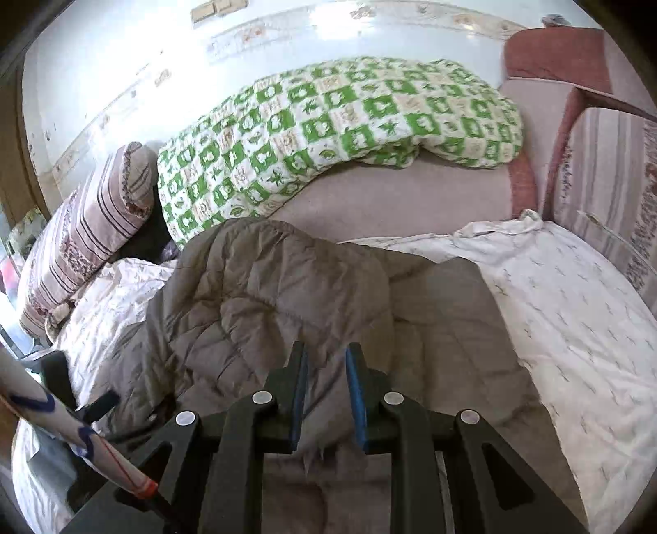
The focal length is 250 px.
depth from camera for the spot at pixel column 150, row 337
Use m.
0.220 metres

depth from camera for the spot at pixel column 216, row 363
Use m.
0.182 metres

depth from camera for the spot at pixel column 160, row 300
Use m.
0.248 metres

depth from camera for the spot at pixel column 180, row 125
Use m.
0.558 metres

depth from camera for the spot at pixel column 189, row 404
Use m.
0.178 metres

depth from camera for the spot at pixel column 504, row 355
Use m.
0.176 metres

